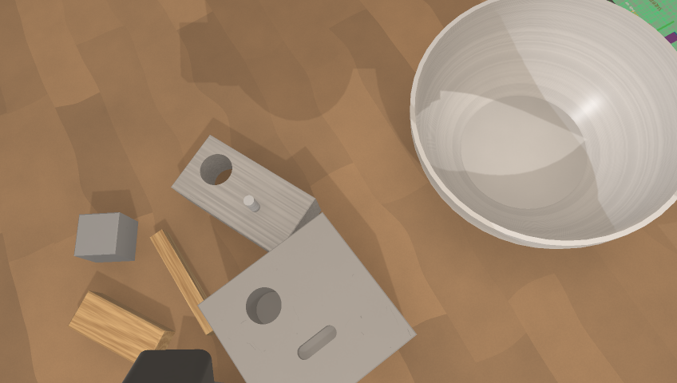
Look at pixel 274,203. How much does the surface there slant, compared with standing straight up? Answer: 90 degrees.
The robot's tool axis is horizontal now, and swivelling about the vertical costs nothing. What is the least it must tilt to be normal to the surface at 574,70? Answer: 40 degrees.
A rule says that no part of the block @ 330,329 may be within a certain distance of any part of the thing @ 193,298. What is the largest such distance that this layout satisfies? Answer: 1 centimeter.
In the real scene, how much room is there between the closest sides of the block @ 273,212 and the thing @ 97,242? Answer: 3 centimeters.
